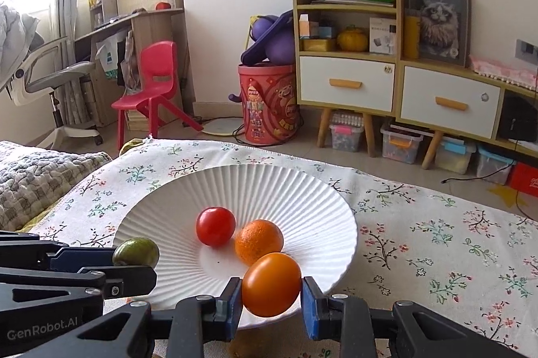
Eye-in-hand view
- which nearer the green fruit near (138, 250) or the small orange near (261, 238): green fruit
- distance the small orange near (261, 238) to the red tomato near (216, 221) (millimetres): 55
- the red tomato near (216, 221) physical width (millimetres): 37
